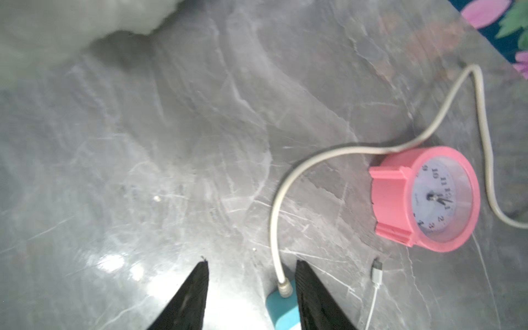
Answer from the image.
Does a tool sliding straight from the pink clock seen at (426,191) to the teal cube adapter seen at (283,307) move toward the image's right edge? no
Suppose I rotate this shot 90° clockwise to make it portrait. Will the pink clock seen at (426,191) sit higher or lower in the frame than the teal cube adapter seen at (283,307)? lower
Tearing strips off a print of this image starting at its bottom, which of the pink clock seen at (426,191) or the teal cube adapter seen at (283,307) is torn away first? the teal cube adapter
